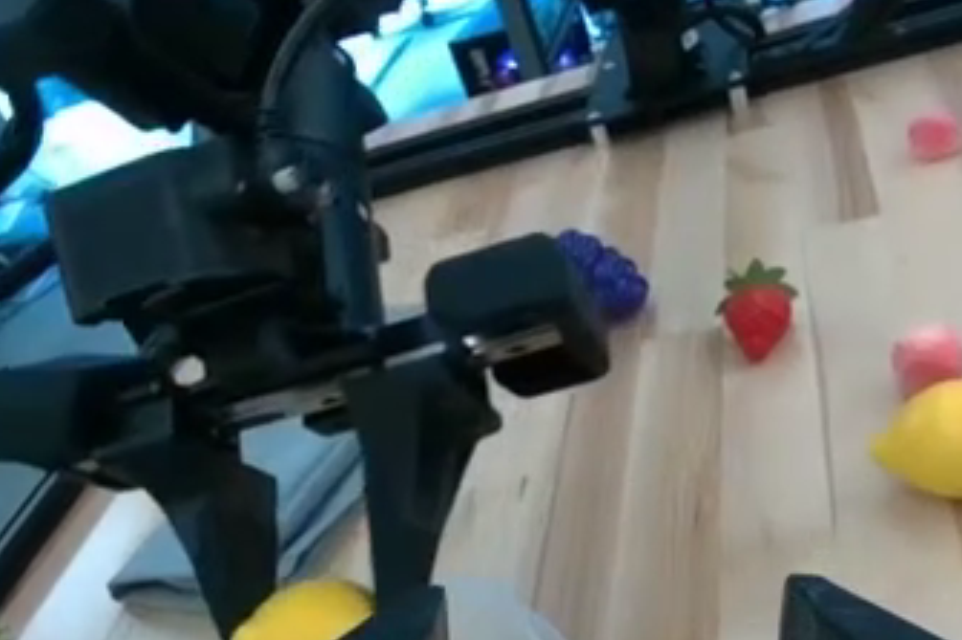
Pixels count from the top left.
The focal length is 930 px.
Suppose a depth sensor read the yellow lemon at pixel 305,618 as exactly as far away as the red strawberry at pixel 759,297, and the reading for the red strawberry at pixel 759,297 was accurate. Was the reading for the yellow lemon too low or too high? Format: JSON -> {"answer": "too high"}
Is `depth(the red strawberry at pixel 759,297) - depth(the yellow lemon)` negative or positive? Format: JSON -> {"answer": "positive"}
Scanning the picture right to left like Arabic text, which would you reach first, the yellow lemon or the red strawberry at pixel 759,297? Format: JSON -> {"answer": "the red strawberry"}
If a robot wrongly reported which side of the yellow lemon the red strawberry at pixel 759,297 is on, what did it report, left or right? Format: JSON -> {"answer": "left"}
